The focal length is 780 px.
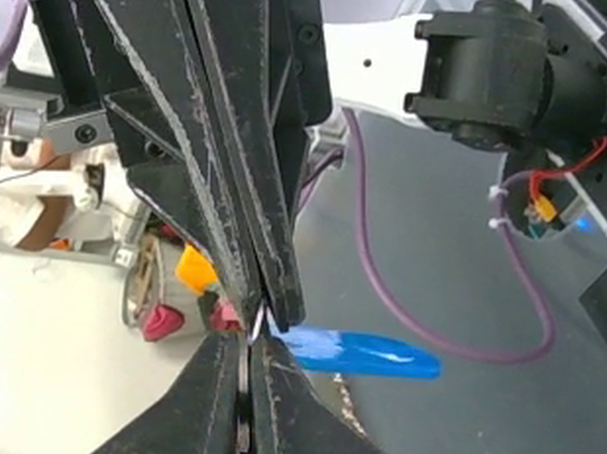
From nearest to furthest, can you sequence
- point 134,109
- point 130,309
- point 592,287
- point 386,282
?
point 134,109 < point 592,287 < point 386,282 < point 130,309

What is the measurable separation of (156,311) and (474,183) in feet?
6.800

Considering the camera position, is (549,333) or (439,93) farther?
(549,333)

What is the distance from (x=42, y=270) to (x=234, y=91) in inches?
108.52

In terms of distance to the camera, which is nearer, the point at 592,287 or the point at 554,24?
the point at 592,287

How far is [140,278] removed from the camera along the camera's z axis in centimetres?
274.9

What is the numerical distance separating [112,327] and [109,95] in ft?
8.543

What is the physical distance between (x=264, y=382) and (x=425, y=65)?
1.352 ft

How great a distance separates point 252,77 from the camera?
0.160 meters

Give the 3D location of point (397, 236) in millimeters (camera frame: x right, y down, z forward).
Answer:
(91, 10, 760)

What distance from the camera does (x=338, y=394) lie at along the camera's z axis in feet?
2.618

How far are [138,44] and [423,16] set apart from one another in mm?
369

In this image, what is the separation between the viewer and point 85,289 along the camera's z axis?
2.769 meters

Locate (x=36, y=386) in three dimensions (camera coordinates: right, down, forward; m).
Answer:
(-0.854, 0.508, 2.408)

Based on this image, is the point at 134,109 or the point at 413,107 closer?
the point at 134,109

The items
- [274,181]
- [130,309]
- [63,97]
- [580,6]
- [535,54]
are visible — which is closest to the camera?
[274,181]

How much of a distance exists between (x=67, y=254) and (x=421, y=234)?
2313 mm

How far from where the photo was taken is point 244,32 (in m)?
0.161

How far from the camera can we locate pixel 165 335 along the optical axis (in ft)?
8.732

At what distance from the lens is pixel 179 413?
97mm

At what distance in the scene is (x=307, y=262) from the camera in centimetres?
91.0

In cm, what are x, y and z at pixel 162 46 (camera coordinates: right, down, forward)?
(-2.9, -3.7, 16.0)

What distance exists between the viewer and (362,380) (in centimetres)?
77.8
